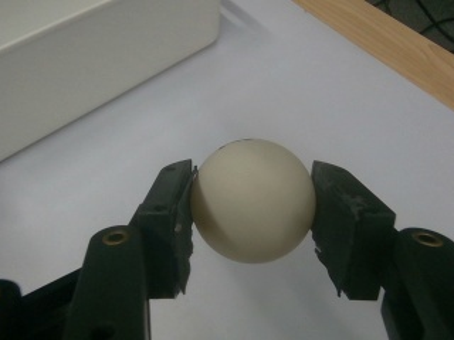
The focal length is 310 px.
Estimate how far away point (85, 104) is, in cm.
27.1
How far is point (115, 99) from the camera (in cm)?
29.6
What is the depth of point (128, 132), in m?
0.279
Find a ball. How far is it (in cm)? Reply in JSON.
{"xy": [251, 200], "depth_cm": 8.3}
